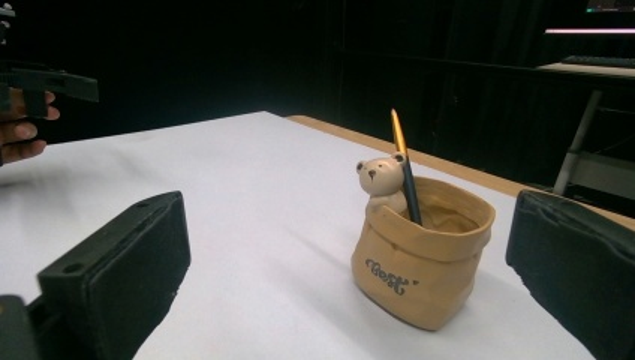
(1) Is the tan bag-shaped pot seen at (414, 261) more than 10 centimeters in width?
a. No
b. Yes
Solution: a.
(2) From this vantage point, how far off is the pen seen at (406, 180)?
a. 21.3 centimeters
b. 37.0 centimeters
Solution: a.
(3) How far off is the pen seen at (406, 180) from the small bear seen at (379, 171)?
a. 2.7 centimeters
b. 11.2 centimeters
c. 1.4 centimeters
d. 5.5 centimeters
Solution: a.
(4) camera to the tan bag-shaped pot seen at (414, 261) distance pls
a. 58.7 centimeters
b. 27.8 centimeters
c. 40.4 centimeters
d. 19.1 centimeters
Solution: d.
(5) Tell me the distance from the viewpoint to the small bear seen at (379, 171).
a. 42.2 centimeters
b. 9.1 centimeters
c. 19.6 centimeters
Solution: c.
